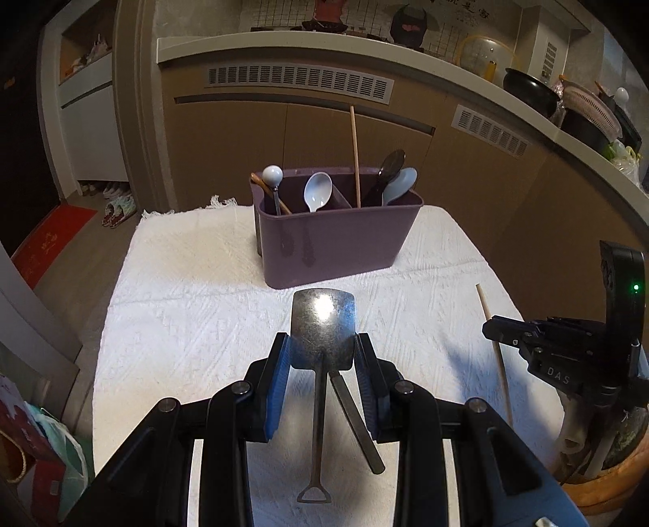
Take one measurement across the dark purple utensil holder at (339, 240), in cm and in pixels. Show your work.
Real span ≈ 13.5 cm
Edge pixels: (329, 167), (349, 274)
Span in the image = √((349 - 329)² + (274 - 167)²) = 109 px
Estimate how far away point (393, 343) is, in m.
0.263
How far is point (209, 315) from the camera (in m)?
0.251
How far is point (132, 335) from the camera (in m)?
0.214
